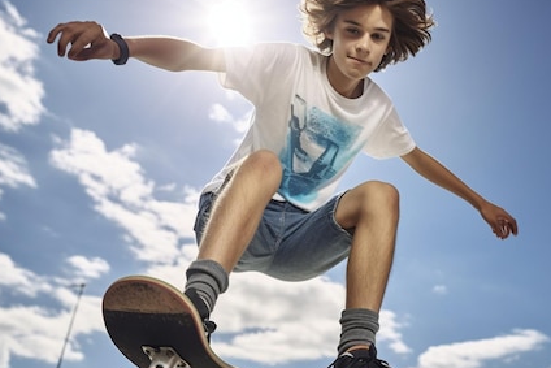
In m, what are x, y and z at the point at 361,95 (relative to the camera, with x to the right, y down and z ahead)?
(0.58, -0.59, 3.90)

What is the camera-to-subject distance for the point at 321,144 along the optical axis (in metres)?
3.69

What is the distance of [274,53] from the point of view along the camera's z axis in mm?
3696

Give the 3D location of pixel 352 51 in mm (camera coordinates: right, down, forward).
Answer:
(469, -800, 3513)

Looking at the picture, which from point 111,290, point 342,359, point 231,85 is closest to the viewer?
point 111,290

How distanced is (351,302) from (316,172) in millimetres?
954

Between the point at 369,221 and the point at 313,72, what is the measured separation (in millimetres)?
1077

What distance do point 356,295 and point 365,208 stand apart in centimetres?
51

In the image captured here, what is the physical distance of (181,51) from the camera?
11.1ft

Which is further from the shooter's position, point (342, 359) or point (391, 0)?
point (391, 0)

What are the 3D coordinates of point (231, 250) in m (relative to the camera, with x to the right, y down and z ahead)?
(-0.22, 0.33, 2.89)

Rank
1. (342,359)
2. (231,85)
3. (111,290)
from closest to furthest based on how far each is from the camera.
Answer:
(111,290) < (342,359) < (231,85)

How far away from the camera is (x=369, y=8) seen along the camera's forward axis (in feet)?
11.9

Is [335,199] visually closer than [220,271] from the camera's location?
No

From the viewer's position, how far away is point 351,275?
3.24 meters

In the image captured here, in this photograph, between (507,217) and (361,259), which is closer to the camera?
(361,259)

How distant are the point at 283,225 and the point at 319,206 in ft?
1.27

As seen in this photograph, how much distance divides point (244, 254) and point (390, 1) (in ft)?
6.05

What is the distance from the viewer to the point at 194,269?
279cm

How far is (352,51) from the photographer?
351 cm

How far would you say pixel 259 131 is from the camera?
12.4 ft

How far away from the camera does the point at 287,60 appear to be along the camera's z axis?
3695mm

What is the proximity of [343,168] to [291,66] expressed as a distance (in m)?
0.77
